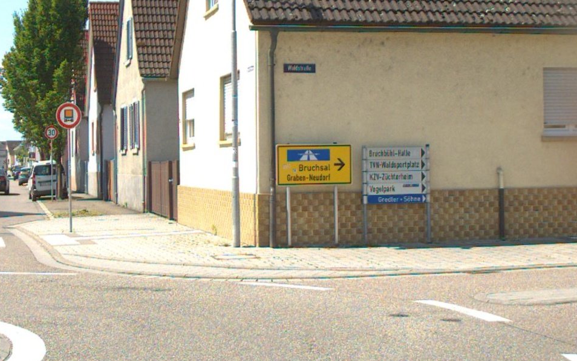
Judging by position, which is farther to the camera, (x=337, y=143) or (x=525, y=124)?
(x=525, y=124)

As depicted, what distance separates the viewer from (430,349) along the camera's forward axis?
315 inches

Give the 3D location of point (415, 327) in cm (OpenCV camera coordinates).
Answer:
(114, 126, 899)

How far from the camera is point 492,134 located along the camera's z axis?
18769 millimetres

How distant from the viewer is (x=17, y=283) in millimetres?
12619

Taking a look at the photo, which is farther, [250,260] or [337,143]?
[337,143]

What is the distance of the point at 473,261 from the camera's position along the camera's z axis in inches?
614

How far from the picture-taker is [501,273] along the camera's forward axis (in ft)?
46.5

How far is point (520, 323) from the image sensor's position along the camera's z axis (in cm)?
935

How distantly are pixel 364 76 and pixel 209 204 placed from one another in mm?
5235

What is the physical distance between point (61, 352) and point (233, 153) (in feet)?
38.9

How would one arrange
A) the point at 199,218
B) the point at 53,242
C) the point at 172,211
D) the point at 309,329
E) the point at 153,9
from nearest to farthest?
1. the point at 309,329
2. the point at 53,242
3. the point at 199,218
4. the point at 172,211
5. the point at 153,9

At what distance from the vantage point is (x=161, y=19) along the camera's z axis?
32.1 m

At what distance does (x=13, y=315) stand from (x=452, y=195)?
1069 cm

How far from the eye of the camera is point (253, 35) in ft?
58.0

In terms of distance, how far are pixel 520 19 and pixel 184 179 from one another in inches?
376

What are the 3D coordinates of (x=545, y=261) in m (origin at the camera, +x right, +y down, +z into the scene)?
(3.92, 1.19, 15.51)

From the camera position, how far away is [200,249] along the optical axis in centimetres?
1727

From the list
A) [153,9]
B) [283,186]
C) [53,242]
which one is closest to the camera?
[283,186]

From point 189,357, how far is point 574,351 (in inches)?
122

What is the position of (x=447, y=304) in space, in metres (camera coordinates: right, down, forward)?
(1.65, 1.23, 10.47)

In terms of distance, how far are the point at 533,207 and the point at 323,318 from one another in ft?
34.5

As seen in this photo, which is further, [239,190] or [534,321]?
[239,190]
